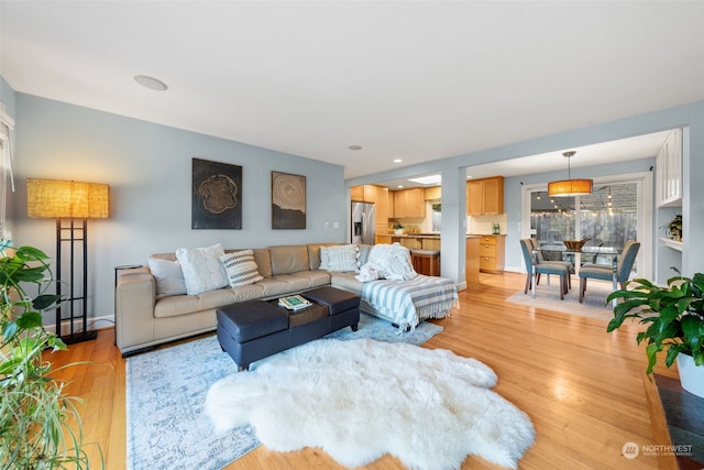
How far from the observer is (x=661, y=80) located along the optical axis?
7.49 feet

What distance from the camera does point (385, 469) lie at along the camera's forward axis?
4.17ft

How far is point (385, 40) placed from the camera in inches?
70.4

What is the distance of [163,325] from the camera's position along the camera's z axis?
2455 millimetres

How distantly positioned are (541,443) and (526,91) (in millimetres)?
2681

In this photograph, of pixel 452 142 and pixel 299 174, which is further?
pixel 299 174

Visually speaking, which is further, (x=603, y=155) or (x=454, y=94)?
(x=603, y=155)

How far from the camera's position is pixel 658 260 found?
14.9 ft

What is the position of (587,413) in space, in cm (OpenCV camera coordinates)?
(145, 109, 165)

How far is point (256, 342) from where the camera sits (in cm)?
205

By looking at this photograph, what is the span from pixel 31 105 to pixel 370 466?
4151mm

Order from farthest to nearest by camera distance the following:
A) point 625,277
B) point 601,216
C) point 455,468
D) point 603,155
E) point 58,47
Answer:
1. point 601,216
2. point 603,155
3. point 625,277
4. point 58,47
5. point 455,468

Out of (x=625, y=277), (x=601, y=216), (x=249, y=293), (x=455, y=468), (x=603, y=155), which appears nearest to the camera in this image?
(x=455, y=468)

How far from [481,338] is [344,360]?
4.77 feet

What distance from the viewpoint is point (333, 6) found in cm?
152

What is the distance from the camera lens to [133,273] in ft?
8.54

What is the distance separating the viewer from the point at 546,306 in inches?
146

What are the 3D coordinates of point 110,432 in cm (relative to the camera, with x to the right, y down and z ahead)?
(-134, 109, 149)

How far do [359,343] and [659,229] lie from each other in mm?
5607

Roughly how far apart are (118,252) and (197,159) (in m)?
1.43

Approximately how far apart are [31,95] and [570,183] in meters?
6.64

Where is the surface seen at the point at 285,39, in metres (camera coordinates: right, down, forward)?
(-0.44, -1.30, 1.78)
